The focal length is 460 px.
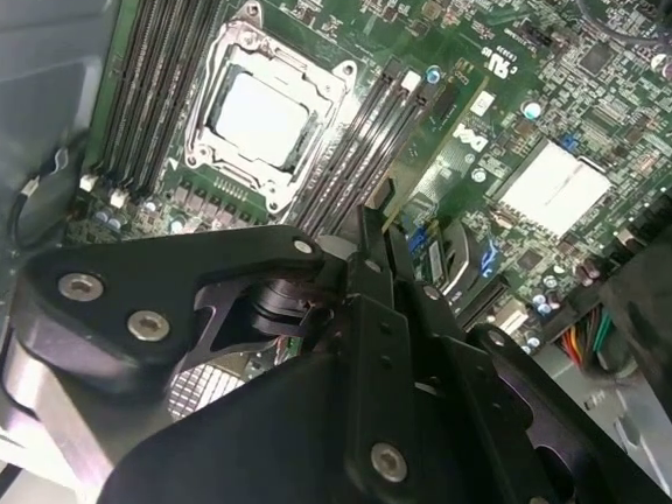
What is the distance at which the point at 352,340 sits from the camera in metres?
0.087

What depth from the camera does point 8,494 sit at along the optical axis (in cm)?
149.0

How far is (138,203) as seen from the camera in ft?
0.962

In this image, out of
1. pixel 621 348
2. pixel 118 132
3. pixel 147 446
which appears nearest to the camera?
pixel 147 446

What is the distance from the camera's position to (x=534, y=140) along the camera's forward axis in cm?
24.9

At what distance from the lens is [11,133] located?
219mm

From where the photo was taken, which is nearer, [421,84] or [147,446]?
[147,446]

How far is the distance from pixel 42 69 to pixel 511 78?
0.742 feet

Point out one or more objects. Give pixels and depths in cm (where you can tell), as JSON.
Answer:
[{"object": "socket", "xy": [254, 111], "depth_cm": 25.3}, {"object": "ram", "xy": [429, 160]}]

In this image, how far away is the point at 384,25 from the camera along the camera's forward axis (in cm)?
22.9

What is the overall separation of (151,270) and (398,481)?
55 mm

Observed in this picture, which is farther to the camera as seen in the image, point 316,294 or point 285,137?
point 285,137

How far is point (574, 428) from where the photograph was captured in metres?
0.097

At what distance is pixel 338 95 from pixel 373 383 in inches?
7.86

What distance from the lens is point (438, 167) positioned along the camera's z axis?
10.40 inches

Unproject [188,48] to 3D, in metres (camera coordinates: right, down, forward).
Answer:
(-0.078, -0.108, 0.246)

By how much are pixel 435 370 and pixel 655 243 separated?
8.00 inches

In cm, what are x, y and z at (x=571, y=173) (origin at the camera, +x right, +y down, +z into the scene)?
(12.6, -4.2, 24.6)
